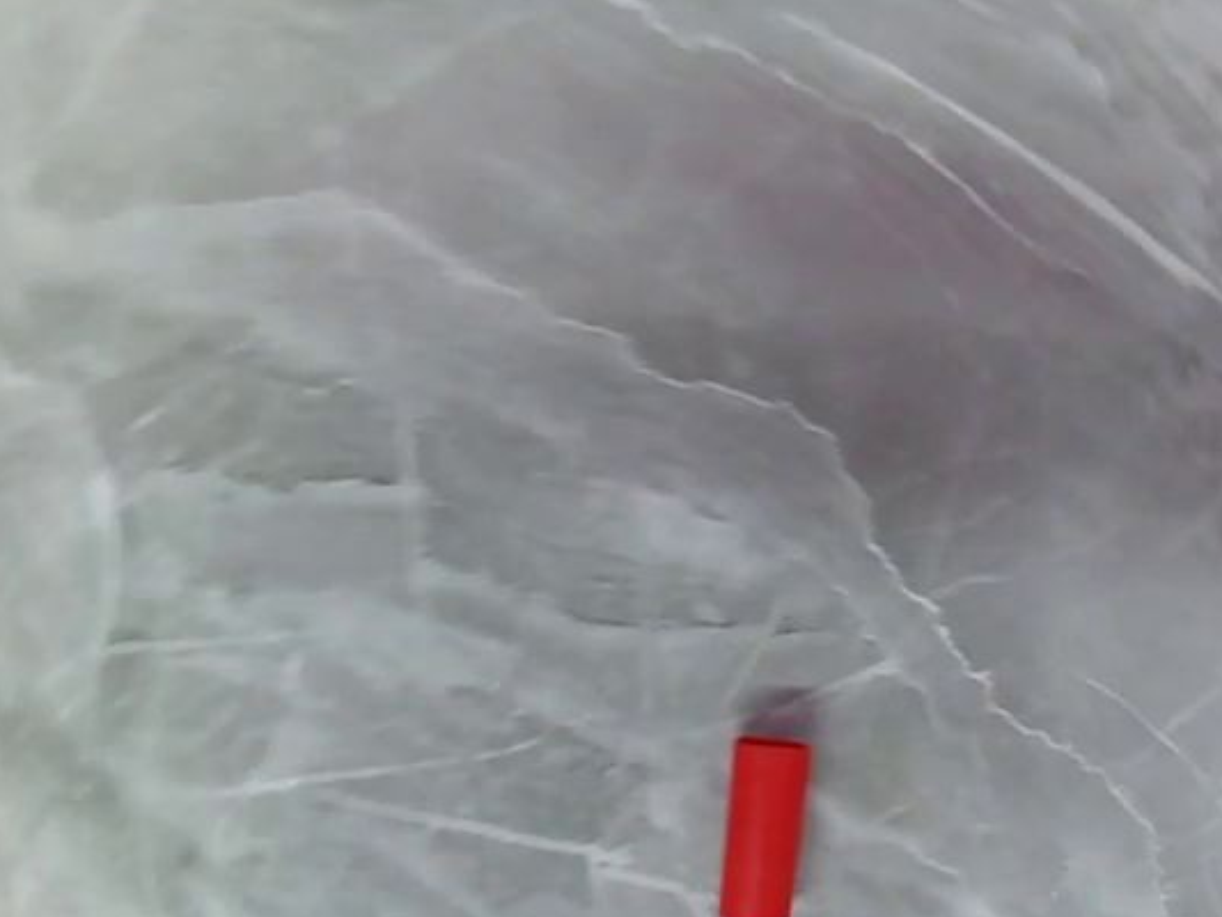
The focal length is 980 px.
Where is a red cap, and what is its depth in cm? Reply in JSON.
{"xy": [762, 831], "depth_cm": 19.2}
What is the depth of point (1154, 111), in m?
0.19
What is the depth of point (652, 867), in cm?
20.9
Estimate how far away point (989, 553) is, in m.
0.20
